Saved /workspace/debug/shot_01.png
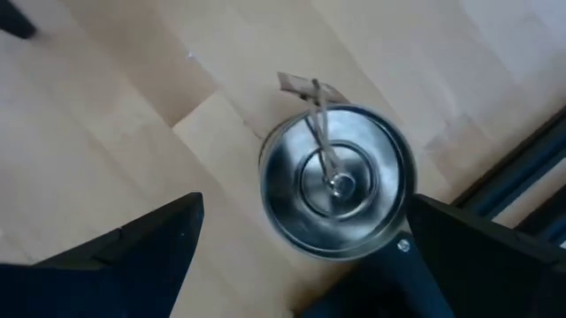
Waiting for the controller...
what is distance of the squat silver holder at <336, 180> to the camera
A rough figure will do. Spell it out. fourteen centimetres
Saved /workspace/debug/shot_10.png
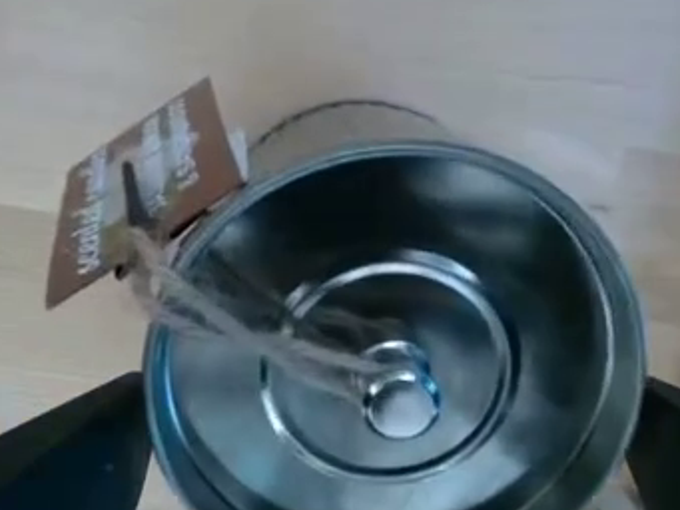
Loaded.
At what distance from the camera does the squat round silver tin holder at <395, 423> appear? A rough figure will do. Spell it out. nine centimetres
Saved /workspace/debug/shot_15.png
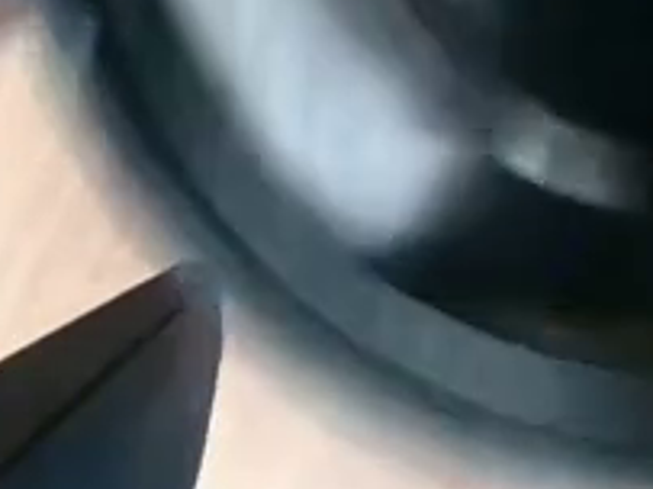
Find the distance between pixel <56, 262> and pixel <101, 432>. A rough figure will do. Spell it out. ten centimetres
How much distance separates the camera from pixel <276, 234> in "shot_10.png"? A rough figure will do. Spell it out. nine centimetres
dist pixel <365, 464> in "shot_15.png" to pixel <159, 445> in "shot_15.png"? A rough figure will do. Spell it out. nine centimetres
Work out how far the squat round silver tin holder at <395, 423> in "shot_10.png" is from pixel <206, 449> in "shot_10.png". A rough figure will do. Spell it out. three centimetres
